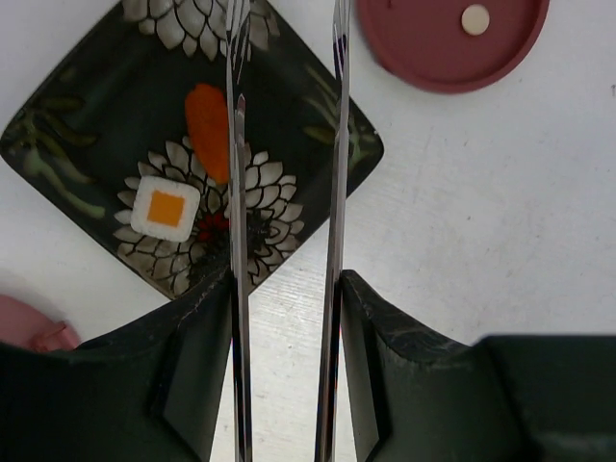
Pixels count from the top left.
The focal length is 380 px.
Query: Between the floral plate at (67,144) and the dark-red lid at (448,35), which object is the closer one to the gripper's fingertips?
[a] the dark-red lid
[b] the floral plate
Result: b
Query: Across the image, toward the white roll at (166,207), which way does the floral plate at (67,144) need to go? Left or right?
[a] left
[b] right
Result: b
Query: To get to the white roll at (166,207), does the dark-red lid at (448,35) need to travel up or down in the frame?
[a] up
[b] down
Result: b
